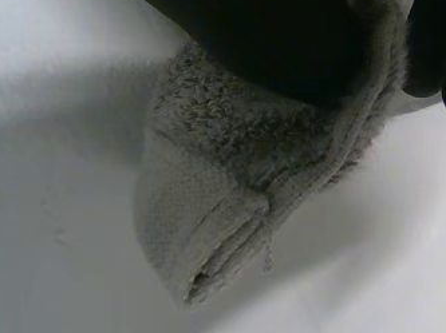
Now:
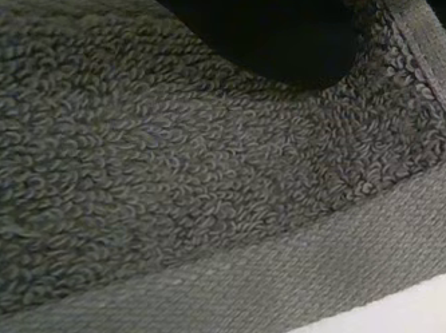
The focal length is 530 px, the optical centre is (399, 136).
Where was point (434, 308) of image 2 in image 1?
out of view
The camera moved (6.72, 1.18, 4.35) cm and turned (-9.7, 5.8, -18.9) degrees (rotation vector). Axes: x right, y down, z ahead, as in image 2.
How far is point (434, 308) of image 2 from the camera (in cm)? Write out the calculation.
Same point in image 1: out of view, so can't triangulate
Depth ~ 32.8 cm
